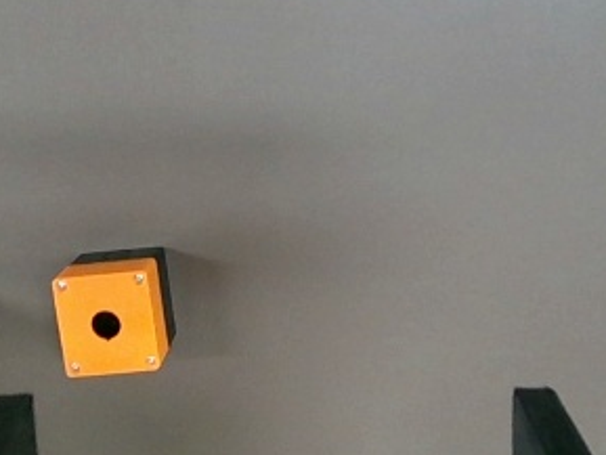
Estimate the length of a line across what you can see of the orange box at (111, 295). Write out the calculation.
Actual span ≈ 9.0 cm
Opposite edges: (106, 253), (122, 372)
Span in the image = √((122 − 106)² + (372 − 253)²) = 120 px
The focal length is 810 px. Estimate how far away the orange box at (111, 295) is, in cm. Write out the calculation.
Depth = focal length × actual span / span in the image = 810 × 9.0 / 120 = 60.8 cm
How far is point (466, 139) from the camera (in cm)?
63.8
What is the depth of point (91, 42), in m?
0.632
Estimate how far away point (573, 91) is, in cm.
63.2
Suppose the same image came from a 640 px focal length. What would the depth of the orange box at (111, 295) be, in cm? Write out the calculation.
Depth = focal length × actual span / span in the image = 640 × 9.0 / 120 = 48.0 cm
